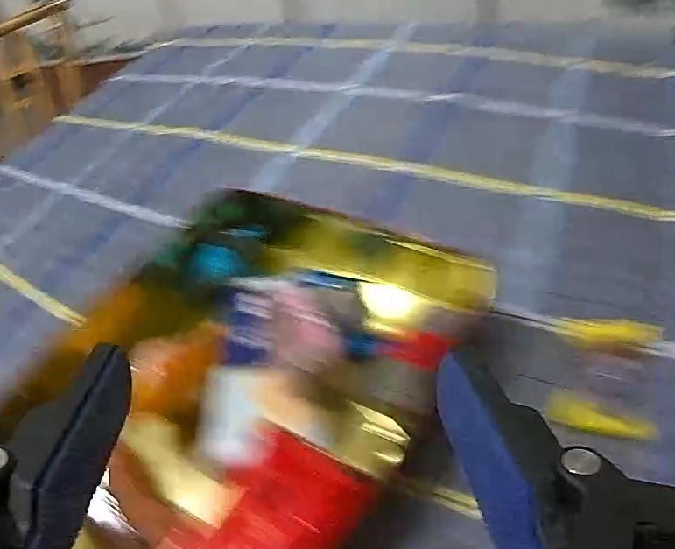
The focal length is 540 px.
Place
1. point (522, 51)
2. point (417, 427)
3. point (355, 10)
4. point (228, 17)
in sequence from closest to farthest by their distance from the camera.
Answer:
point (417, 427)
point (522, 51)
point (355, 10)
point (228, 17)

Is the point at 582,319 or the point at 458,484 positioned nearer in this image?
the point at 458,484

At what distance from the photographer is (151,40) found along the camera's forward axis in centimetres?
157.0

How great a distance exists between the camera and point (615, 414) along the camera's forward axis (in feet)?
0.758

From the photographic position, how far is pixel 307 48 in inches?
23.52

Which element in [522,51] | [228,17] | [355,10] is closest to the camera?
[522,51]

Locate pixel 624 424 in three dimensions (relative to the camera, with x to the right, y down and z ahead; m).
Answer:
(0.138, 0.075, 0.226)

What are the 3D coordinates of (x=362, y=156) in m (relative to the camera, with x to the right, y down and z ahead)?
(0.021, -0.092, 0.417)

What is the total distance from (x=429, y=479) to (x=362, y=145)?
28.0 centimetres

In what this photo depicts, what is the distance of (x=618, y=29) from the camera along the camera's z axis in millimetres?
898

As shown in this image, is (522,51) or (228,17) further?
(228,17)

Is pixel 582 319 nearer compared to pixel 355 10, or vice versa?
pixel 582 319

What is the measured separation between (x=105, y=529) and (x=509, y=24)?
1.133 meters

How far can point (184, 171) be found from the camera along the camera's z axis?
0.450 metres

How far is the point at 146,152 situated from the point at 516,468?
1.581ft

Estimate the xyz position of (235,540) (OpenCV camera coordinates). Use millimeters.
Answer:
(-39, 111, 200)

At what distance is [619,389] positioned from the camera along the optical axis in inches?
9.47

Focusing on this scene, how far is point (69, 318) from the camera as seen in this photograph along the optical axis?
341 mm

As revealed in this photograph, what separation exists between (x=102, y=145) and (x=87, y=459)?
51.0 cm

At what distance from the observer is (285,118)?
48.4 cm

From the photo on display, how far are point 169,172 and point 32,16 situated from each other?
112.1cm

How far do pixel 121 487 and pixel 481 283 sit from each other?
0.629 ft

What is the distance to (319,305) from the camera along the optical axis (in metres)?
0.257
